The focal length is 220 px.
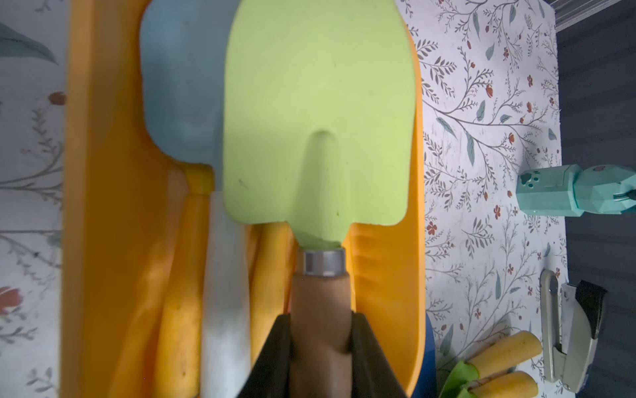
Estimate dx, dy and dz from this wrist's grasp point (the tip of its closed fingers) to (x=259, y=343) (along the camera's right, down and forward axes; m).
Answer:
(-0.034, 0.028, 0.034)

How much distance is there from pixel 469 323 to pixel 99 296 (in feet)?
1.08

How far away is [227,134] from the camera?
7.0cm

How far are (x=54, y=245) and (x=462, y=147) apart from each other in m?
0.35

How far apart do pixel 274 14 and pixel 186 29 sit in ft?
0.24

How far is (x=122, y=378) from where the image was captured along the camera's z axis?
96 mm

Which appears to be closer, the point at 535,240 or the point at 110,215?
the point at 110,215

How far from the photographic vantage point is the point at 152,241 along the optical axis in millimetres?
127

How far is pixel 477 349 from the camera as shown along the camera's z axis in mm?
265

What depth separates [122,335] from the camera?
0.10 meters

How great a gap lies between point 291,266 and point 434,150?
0.639 feet

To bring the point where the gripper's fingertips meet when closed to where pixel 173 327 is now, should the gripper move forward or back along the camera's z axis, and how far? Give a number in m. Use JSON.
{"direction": "forward", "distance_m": 0.018}

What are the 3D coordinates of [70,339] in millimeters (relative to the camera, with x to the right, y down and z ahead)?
(-79, 42, 71)

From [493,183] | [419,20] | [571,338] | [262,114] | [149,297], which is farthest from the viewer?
[571,338]

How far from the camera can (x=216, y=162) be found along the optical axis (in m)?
0.12

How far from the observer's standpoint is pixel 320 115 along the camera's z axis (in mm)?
79

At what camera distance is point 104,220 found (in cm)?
8.4

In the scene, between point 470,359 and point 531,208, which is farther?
point 531,208

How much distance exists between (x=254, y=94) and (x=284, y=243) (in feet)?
0.32

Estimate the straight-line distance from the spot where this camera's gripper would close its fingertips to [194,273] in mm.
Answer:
70

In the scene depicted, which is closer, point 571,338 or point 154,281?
point 154,281

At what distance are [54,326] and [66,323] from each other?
7.5 cm

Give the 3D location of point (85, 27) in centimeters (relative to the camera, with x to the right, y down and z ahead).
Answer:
(-7.8, -5.4, 7.5)

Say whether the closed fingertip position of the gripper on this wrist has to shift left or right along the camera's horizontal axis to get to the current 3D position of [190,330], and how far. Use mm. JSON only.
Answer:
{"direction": "left", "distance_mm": 65}

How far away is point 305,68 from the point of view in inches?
2.97

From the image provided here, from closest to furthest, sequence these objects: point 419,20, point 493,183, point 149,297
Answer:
1. point 149,297
2. point 419,20
3. point 493,183

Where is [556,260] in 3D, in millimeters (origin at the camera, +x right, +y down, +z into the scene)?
(389, 94, 360)
